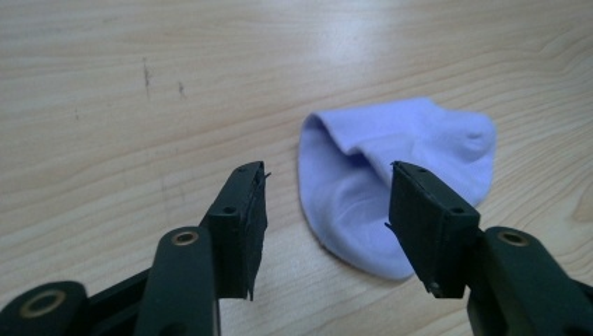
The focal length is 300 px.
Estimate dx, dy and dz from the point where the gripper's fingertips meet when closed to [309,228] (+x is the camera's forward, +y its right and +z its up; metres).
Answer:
(0.042, -0.003, -0.023)

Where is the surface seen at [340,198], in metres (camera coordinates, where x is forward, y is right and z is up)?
(0.151, 0.022, -0.015)

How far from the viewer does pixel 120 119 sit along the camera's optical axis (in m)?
0.183

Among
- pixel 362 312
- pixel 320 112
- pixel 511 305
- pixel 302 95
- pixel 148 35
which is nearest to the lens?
pixel 511 305

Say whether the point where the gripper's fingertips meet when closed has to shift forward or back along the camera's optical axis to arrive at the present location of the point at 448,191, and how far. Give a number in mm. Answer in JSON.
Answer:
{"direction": "back", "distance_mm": 34}

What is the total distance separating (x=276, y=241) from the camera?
0.493 ft

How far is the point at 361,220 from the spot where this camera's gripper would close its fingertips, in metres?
0.045

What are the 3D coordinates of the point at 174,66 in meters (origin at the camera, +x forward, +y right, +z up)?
(0.212, -0.086, 0.071)

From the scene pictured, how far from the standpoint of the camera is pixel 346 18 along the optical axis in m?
0.257

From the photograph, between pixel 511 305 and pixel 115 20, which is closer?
pixel 511 305

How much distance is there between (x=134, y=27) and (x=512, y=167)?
28.2 cm

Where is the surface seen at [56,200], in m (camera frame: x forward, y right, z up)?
(0.154, -0.123, -0.017)

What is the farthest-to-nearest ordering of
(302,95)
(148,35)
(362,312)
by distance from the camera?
(148,35)
(302,95)
(362,312)

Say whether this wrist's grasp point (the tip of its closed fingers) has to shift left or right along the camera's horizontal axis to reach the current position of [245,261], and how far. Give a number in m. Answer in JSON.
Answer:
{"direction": "left", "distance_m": 0.022}

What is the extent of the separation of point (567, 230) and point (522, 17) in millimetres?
216

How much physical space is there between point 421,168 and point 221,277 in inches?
2.58

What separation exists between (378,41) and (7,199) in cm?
25.9

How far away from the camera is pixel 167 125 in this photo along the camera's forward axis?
0.603ft

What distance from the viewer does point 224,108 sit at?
194 mm

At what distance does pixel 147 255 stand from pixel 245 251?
0.308 ft

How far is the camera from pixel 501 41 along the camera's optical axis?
10.09 inches

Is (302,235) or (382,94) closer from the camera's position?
(302,235)

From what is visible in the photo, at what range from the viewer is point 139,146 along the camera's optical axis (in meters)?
0.174

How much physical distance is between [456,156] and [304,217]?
0.321ft

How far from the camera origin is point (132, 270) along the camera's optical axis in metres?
0.138

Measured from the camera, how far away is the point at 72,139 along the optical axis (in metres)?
0.174
